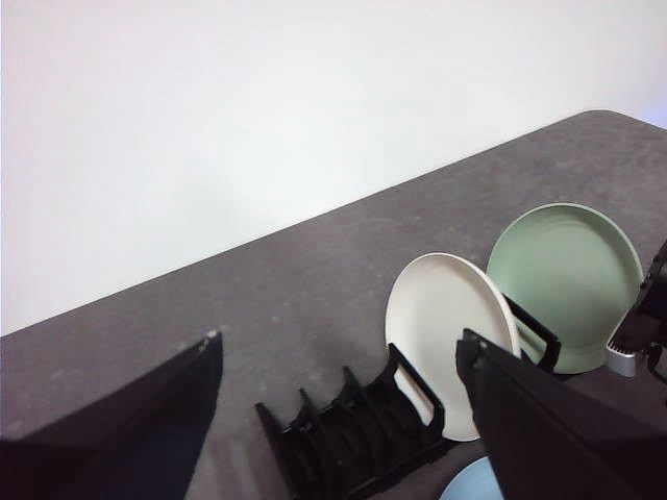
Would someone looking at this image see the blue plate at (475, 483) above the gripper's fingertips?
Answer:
no
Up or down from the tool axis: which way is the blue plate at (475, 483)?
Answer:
down
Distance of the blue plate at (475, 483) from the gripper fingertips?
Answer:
around 437mm
